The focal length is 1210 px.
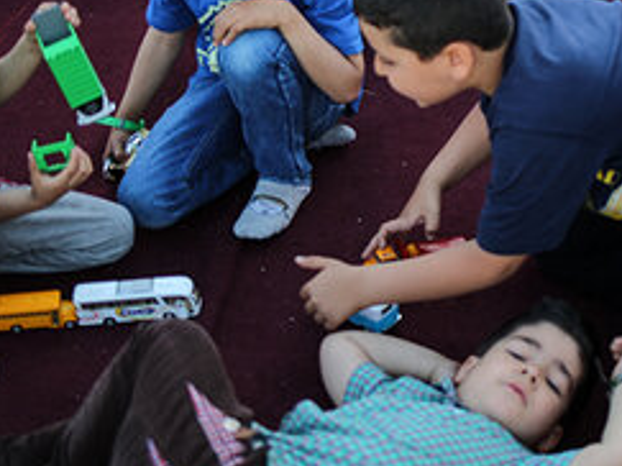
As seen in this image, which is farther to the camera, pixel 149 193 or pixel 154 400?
pixel 149 193

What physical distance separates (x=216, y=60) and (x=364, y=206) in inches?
18.3

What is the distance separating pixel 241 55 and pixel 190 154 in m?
0.28

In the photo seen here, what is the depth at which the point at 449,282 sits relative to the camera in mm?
2100

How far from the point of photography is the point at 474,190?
2786mm

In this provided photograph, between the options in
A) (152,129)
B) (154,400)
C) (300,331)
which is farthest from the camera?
(152,129)

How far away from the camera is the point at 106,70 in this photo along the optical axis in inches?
127

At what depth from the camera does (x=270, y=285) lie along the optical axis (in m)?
2.56

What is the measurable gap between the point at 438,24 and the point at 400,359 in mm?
655

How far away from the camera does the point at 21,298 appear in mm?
2476

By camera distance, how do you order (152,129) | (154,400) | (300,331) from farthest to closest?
1. (152,129)
2. (300,331)
3. (154,400)

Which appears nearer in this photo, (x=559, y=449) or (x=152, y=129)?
(x=559, y=449)

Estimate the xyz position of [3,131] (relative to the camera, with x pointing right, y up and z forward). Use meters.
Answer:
(-0.74, 0.25, 3.03)

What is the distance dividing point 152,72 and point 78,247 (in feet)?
1.36

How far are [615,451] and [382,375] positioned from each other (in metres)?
0.44

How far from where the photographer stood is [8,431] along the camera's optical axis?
2308mm

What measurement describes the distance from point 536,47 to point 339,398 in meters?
0.71

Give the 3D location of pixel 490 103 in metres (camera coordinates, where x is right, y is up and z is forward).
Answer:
(0.29, 0.21, 1.98)

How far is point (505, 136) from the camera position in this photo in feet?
6.24

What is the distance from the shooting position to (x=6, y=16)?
11.3 ft

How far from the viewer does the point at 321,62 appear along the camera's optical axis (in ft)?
8.22

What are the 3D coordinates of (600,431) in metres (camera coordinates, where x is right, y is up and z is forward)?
(0.52, -0.36, 2.18)

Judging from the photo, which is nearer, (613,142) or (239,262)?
(613,142)
